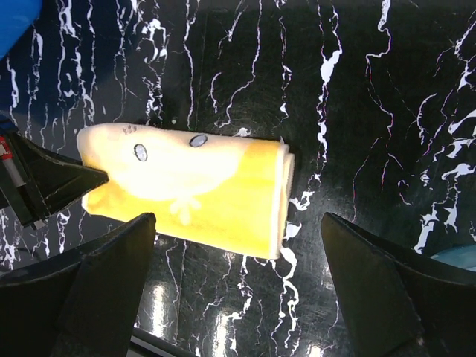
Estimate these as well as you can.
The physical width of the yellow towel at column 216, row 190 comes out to 4.6 inches.
